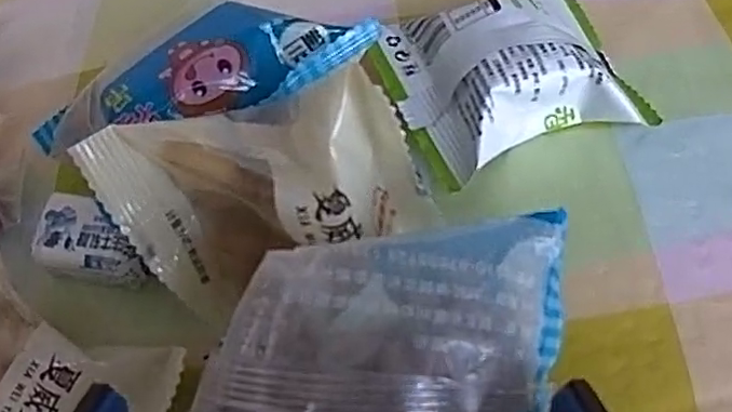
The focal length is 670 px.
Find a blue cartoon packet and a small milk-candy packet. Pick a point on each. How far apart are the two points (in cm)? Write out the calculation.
Blue cartoon packet: at (226, 54), depth: about 15.2 cm
Small milk-candy packet: at (507, 68), depth: about 16.1 cm
Offset across the image: about 6.9 cm
Depth offset = 16.1 - 15.2 = 0.9 cm
Total distance = sqrt(offset across the image^2 + depth offset^2) = sqrt(6.9^2 + 0.9^2) = 7.0 cm
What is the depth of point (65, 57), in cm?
22.8
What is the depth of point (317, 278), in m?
0.119
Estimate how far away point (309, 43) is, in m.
0.155
